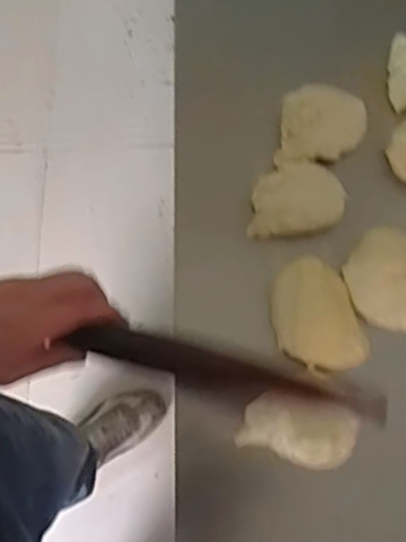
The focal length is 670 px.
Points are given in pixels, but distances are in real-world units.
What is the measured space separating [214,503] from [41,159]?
3.465ft

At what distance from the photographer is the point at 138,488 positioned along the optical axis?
1.47m

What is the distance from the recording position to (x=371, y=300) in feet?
2.00

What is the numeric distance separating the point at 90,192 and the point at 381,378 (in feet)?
3.45

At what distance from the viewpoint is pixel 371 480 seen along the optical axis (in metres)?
0.87

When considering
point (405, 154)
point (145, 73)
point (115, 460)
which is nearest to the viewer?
point (405, 154)

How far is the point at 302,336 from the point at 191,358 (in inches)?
4.17

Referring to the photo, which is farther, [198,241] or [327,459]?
[198,241]

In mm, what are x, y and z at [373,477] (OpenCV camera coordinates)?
(215, 254, 866)

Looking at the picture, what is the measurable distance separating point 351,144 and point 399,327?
18.3 cm

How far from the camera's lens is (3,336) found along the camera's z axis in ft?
1.82

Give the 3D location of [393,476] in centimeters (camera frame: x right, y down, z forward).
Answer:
(23.6, 25.0, 85.2)

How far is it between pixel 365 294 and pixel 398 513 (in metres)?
0.36

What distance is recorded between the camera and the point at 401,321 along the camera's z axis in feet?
1.98

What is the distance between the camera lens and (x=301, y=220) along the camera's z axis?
24.07 inches

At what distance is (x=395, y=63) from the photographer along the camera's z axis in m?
0.66

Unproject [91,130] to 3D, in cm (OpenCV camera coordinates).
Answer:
(-28.5, -35.8, 169.6)

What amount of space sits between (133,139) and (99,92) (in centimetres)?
16.7

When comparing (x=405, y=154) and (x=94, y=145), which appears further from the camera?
(x=94, y=145)

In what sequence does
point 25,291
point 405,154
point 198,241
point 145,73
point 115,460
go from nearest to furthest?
point 25,291
point 405,154
point 198,241
point 115,460
point 145,73

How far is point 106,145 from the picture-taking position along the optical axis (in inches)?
66.70

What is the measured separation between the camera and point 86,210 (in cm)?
174.7

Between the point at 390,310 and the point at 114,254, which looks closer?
the point at 390,310
